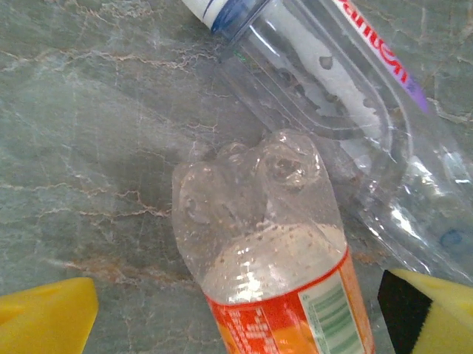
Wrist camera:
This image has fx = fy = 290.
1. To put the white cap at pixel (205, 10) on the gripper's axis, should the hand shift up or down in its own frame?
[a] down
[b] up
b
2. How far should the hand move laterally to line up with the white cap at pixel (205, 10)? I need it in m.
Left: 0.012 m
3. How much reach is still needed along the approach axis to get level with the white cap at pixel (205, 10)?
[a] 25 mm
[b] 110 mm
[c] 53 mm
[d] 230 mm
c
